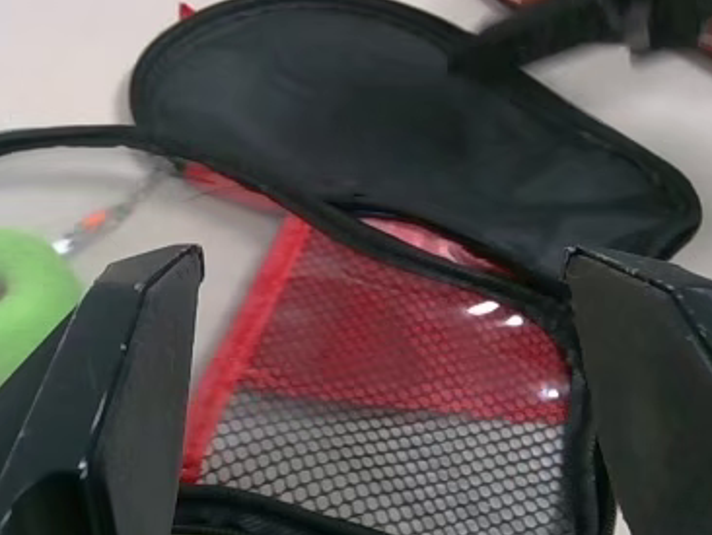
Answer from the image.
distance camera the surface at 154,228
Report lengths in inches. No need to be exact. About 12 in from the camera.
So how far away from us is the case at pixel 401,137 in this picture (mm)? Approximately 340 mm.
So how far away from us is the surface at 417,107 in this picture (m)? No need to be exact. I'd say 0.36 m.
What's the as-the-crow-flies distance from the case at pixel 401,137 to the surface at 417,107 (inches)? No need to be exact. Around 1 in, point to point.
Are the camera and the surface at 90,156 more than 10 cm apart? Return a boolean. True
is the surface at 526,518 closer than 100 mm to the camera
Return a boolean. False
